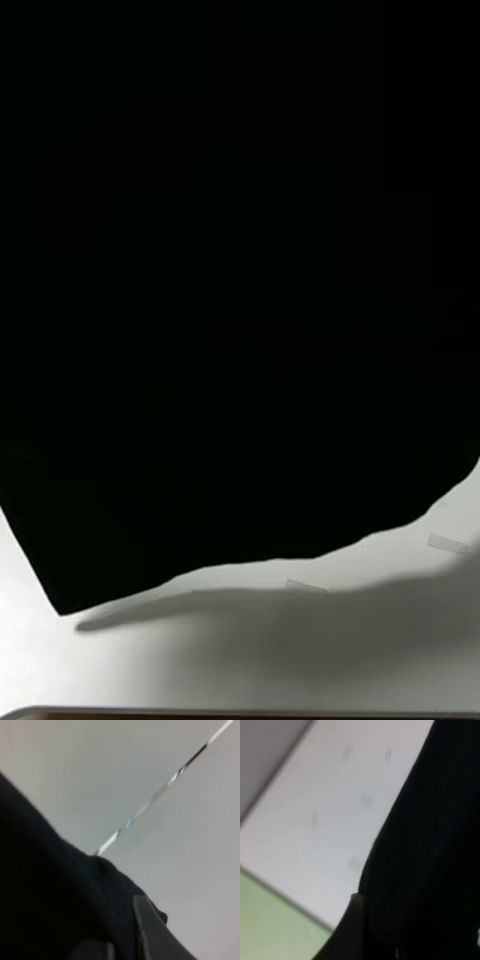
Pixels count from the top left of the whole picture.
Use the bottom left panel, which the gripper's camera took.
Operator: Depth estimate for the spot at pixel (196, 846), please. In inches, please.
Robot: The spot at pixel (196, 846) sits about 21.2 inches away.
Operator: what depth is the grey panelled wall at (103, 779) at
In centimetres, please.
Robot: Somewhere near 54.1 centimetres.
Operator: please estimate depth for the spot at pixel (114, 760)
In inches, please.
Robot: Roughly 20.7 inches from the viewpoint.
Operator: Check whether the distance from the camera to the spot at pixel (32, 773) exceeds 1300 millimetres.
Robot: No.
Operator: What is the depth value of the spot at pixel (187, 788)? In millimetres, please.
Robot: Roughly 509 millimetres.
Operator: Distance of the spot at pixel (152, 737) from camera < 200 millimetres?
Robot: No.
